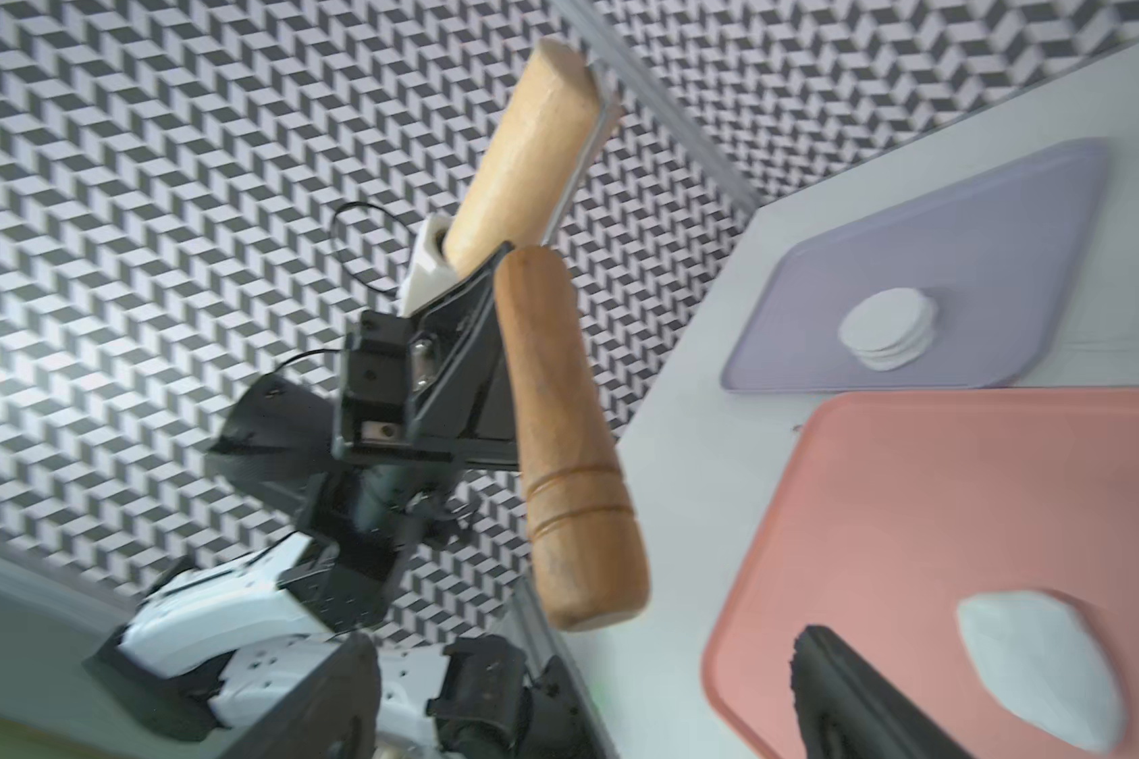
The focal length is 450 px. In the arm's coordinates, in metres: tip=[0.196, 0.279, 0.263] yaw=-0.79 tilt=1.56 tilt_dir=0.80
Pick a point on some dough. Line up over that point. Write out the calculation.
Dough: at (1041, 664)
Spot straight below the gripper: below the picture
Offset right in the picture: about 0.057 m
Offset up in the picture: about 0.076 m
Picture right, in the arm's axes = (cos(yaw), sin(yaw)) = (cos(-0.79), sin(-0.79)) = (0.704, -0.710)
Picture up, in the arm's axes = (-sin(yaw), cos(yaw)) = (0.710, 0.704)
Move = offset right * picture right + offset up * picture up = 0.057 * (0.704, -0.710) + 0.076 * (0.710, 0.704) = (0.094, 0.013) m
Goal = tip + move = (0.196, 0.279) + (0.094, 0.013) = (0.290, 0.292) m
Distance to move = sqrt(0.094^2 + 0.013^2) = 0.095 m
Already lined up (within 0.02 m)? 0.095 >= 0.02, so no
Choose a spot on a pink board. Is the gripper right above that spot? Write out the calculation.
Pink board: at (927, 525)
Spot straight below the gripper: below the picture
Offset right in the picture: about 0.061 m
Offset up in the picture: about 0.169 m
Picture right, in the arm's axes = (cos(yaw), sin(yaw)) = (cos(-0.79), sin(-0.79)) = (0.704, -0.710)
Picture up, in the arm's axes = (-sin(yaw), cos(yaw)) = (0.710, 0.704)
Move = offset right * picture right + offset up * picture up = 0.061 * (0.704, -0.710) + 0.169 * (0.710, 0.704) = (0.163, 0.076) m
Goal = tip + move = (0.196, 0.279) + (0.163, 0.076) = (0.359, 0.355) m
Distance to move = sqrt(0.163^2 + 0.076^2) = 0.180 m
Lined up (within 0.02 m)? 0.180 >= 0.02, so no
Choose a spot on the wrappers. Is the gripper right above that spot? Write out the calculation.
Wrappers: at (889, 328)
Spot straight below the gripper: below the picture
Offset right in the picture: about 0.143 m
Offset up in the picture: about 0.295 m
Picture right, in the arm's axes = (cos(yaw), sin(yaw)) = (cos(-0.79), sin(-0.79)) = (0.704, -0.710)
Picture up, in the arm's axes = (-sin(yaw), cos(yaw)) = (0.710, 0.704)
Move = offset right * picture right + offset up * picture up = 0.143 * (0.704, -0.710) + 0.295 * (0.710, 0.704) = (0.310, 0.106) m
Goal = tip + move = (0.196, 0.279) + (0.310, 0.106) = (0.506, 0.385) m
Distance to move = sqrt(0.310^2 + 0.106^2) = 0.328 m
Lined up (within 0.02 m)? 0.328 >= 0.02, so no
